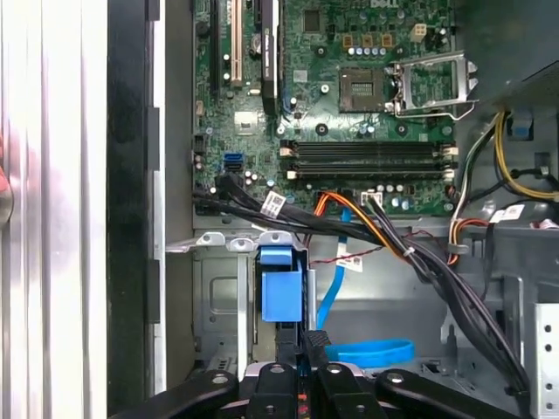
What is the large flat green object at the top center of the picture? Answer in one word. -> Motherboard
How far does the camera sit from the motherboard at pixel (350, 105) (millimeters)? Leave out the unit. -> 325
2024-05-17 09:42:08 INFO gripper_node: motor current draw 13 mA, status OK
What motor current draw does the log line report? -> 13 mA
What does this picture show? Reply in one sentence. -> A black gripper reaches into an open computer case with a green motherboard, bundled wires and blue parts inside.
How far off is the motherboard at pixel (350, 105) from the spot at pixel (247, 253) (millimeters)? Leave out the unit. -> 204
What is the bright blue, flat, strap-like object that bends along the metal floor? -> It is a blue cable.
